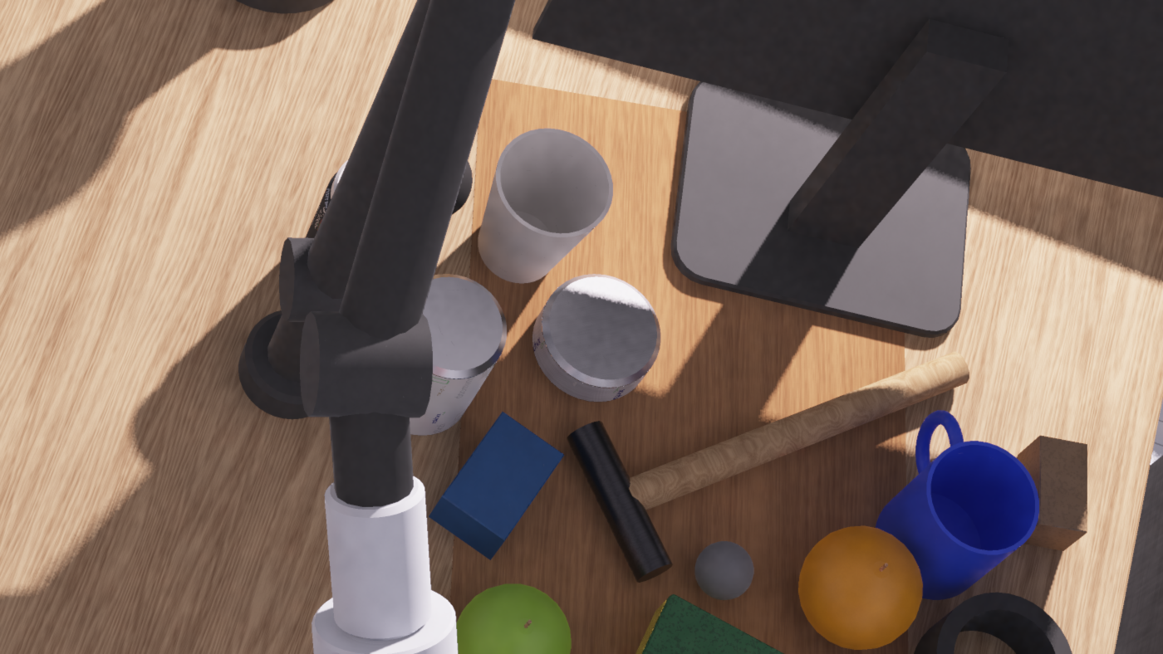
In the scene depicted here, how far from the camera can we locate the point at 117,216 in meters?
1.925

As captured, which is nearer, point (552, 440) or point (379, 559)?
point (379, 559)

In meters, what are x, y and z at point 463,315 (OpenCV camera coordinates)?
(-0.077, -0.007, 1.841)

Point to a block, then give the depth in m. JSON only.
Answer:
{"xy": [496, 485], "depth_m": 1.875}

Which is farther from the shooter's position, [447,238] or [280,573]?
[447,238]

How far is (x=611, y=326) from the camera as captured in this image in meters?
1.953

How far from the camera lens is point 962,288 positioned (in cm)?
207.4

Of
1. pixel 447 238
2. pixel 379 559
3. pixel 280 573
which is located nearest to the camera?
pixel 379 559

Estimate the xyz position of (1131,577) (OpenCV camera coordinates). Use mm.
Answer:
(490, 223, 2532)

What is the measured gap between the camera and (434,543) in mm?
1892

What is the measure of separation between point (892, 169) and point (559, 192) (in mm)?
230

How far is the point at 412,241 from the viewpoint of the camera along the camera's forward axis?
1392mm

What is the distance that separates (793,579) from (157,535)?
0.436m

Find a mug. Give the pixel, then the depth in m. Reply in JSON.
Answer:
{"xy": [967, 506], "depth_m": 1.999}

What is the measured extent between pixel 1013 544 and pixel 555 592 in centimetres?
31.2

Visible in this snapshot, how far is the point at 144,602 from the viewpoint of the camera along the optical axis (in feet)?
5.979

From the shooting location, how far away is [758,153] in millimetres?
2071

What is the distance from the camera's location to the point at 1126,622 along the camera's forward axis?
2.504 metres

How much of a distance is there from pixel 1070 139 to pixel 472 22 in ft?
2.225
